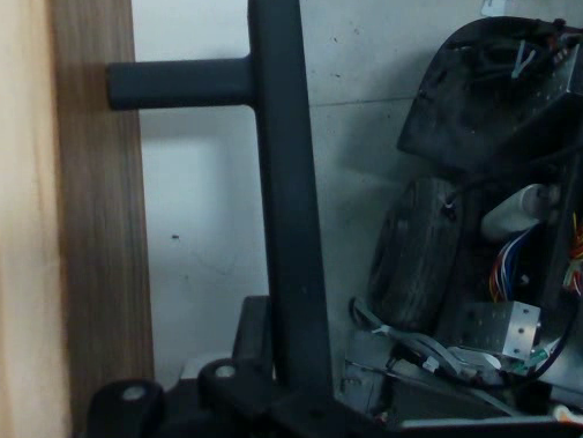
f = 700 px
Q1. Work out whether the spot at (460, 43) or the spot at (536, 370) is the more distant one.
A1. the spot at (460, 43)

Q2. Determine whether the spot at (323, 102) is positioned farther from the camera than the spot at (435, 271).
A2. yes

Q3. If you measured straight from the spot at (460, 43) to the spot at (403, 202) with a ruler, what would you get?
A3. 161mm

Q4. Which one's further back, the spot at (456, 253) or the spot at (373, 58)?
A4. the spot at (373, 58)

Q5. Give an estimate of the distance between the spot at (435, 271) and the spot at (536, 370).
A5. 123mm

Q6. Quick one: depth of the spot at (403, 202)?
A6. 669mm

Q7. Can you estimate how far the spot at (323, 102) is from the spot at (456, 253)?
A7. 233mm

